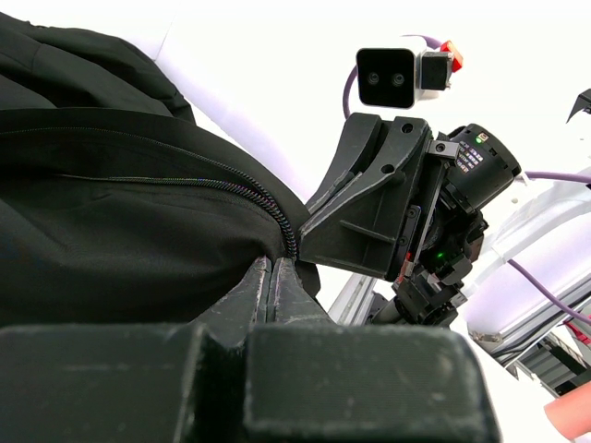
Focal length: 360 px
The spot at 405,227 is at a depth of 21.2cm.
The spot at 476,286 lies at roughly 45.6cm from the camera.
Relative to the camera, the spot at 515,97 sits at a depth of 63.4cm.
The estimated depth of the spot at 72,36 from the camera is 47.6cm.
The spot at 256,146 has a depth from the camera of 85.6cm.
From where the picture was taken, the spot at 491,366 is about 69.8cm away.
